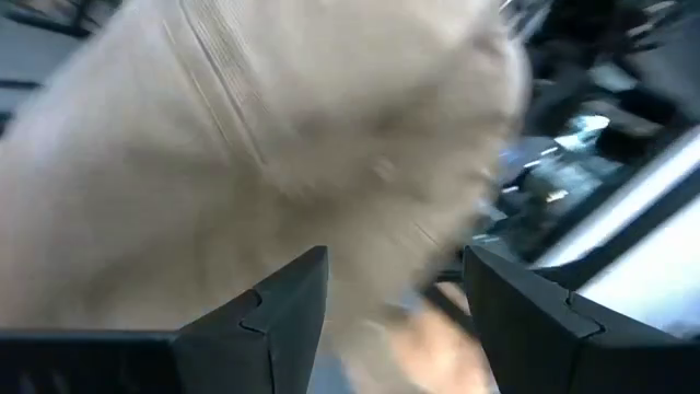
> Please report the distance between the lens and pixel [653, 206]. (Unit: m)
0.640 m or so.
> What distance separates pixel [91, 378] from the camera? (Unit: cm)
3.6 cm, roughly.
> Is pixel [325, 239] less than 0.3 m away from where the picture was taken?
yes
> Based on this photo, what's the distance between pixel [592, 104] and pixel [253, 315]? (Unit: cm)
My estimate is 30.8 cm.
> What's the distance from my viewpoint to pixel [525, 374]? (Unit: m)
Depth: 0.067 m.
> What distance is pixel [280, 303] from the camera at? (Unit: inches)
I'd estimate 2.7 in.
